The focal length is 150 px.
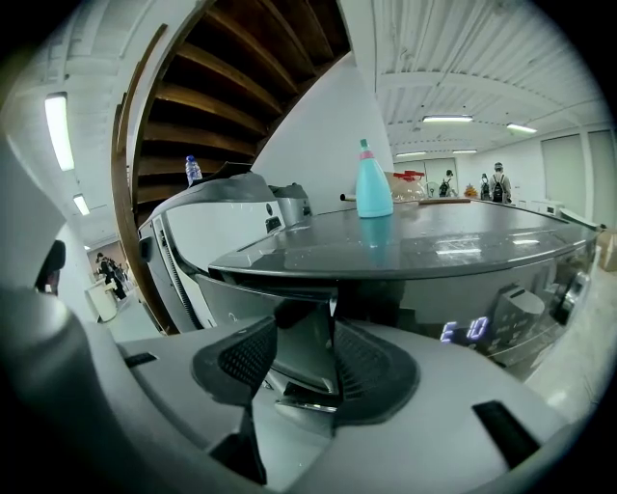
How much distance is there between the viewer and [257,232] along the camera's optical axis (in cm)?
50.6

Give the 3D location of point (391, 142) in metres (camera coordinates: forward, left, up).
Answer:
(3.468, -2.487, 3.059)

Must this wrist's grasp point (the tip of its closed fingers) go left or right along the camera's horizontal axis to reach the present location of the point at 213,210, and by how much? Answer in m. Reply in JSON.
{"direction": "left", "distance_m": 0.289}

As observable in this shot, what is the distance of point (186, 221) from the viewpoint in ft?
1.251

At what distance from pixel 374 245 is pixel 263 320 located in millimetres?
122

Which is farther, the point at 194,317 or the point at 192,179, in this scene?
the point at 192,179

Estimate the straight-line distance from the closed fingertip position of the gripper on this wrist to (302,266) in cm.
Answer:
3.7

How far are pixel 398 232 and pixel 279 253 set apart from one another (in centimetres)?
13.1

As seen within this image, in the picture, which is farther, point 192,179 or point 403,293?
point 192,179

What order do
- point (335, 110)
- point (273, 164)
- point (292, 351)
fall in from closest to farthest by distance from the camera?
1. point (292, 351)
2. point (335, 110)
3. point (273, 164)

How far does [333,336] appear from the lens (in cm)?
9.2

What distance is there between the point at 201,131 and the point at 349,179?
146.6 centimetres

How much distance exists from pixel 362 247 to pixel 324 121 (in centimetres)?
170.5

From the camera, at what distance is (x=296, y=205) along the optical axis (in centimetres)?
115.1

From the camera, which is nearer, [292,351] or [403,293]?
[403,293]

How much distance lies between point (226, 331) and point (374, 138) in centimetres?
177.6

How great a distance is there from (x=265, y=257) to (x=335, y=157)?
1.553 metres

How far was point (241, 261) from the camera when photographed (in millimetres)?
151

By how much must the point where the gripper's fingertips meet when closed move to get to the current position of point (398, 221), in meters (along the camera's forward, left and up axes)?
(0.071, -0.129, 0.084)

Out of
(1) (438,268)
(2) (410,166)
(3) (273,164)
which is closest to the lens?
(1) (438,268)

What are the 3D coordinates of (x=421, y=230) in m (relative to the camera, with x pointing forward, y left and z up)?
(0.133, -0.122, 0.015)

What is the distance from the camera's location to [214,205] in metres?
0.397

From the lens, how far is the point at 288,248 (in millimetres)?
160

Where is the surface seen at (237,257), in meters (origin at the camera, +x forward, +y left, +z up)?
(0.168, 0.088, -0.016)

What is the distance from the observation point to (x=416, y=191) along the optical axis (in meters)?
0.716

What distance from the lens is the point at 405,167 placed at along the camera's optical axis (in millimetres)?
4201

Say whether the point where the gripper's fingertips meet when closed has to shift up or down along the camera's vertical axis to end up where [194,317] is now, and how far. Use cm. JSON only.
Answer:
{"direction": "down", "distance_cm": 24.7}
